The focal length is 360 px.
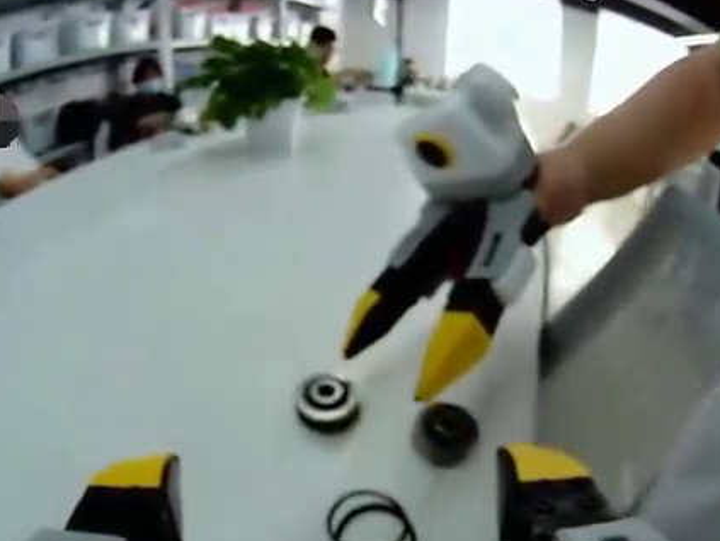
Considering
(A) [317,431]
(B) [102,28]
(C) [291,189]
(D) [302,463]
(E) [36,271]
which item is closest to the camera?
(D) [302,463]

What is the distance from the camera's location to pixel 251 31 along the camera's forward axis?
2566mm

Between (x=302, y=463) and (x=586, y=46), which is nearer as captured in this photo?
(x=302, y=463)

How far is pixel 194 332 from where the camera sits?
0.949 feet

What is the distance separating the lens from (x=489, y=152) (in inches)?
7.56

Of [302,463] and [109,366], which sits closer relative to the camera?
[302,463]

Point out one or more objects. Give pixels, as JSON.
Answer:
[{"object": "rings", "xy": [373, 531]}]

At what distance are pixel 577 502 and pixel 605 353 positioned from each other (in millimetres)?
237

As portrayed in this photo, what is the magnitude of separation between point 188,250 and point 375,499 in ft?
1.17

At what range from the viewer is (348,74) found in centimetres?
181.4

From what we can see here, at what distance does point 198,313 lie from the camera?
31.1 cm

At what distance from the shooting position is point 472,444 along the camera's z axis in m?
0.20

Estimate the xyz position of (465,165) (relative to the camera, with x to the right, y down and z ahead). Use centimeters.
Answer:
(6.4, -6.3, 20.6)

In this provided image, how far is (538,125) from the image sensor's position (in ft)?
14.17

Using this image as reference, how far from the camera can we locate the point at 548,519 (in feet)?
0.20

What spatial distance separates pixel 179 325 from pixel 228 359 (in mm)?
68

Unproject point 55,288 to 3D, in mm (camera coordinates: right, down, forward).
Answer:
(-369, 16, 326)

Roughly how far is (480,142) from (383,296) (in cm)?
11.5
